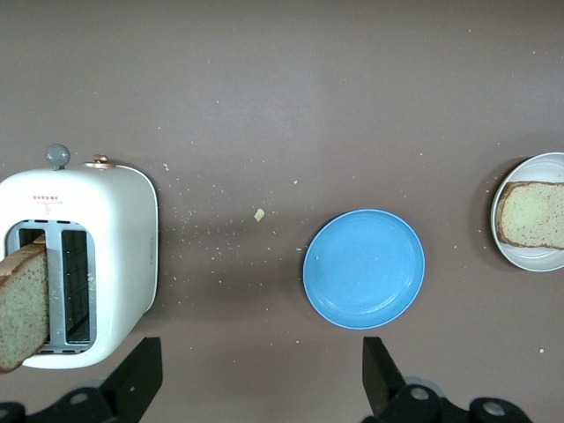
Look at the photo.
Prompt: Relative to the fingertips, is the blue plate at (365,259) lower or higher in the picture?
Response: Higher.

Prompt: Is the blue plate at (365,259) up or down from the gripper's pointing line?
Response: Down.

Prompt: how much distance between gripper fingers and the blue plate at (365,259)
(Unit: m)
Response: 0.417 metres.

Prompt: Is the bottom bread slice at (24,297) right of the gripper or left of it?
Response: Left.

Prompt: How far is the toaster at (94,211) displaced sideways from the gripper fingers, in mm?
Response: Left 188 millimetres.

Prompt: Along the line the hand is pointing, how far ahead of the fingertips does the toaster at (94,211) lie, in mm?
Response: 193 millimetres.

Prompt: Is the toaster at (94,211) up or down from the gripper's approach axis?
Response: Up.

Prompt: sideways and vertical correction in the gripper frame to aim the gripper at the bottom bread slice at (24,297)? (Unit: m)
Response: Left 0.245 metres / down 0.033 metres.

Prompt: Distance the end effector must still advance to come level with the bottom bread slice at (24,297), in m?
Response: 0.164 metres.

